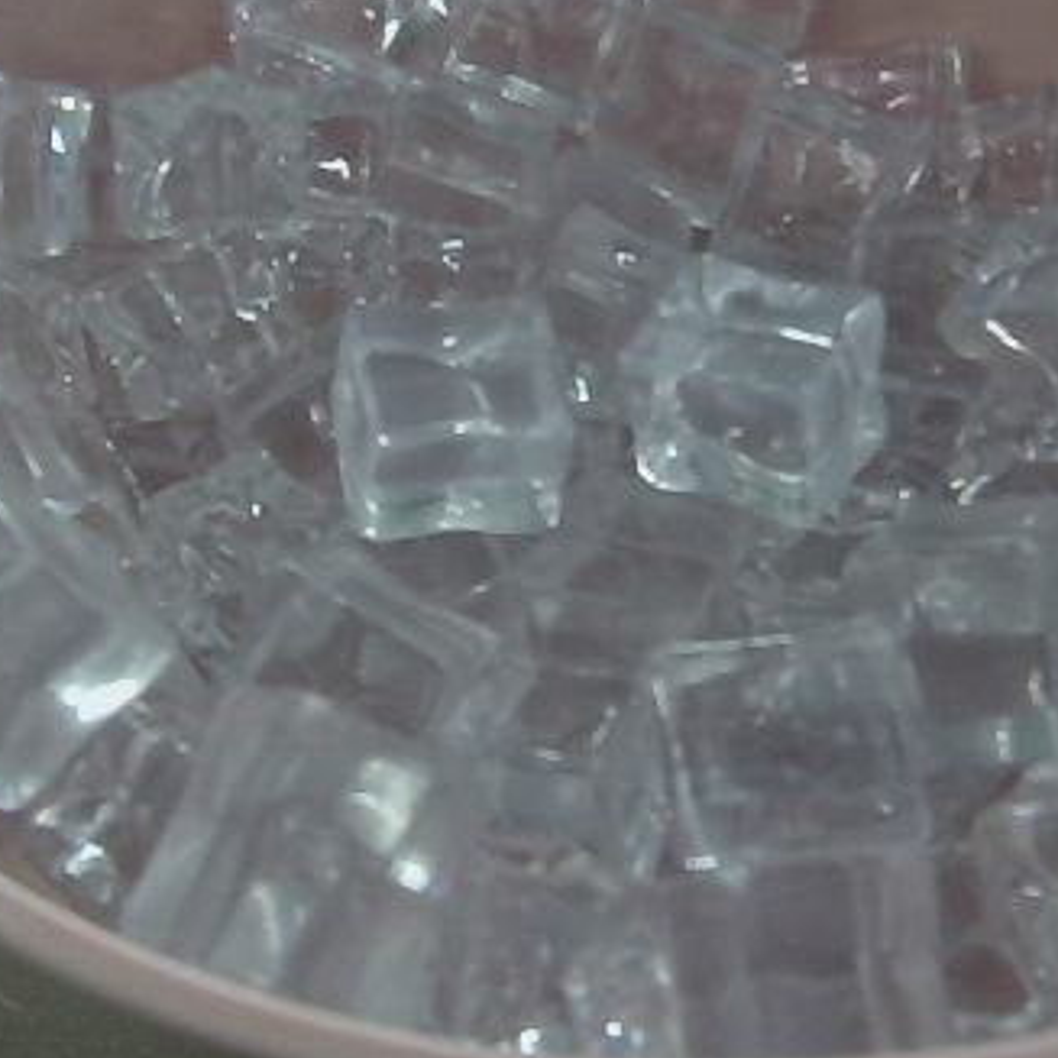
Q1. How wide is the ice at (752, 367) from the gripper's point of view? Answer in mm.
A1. Approximately 31 millimetres.

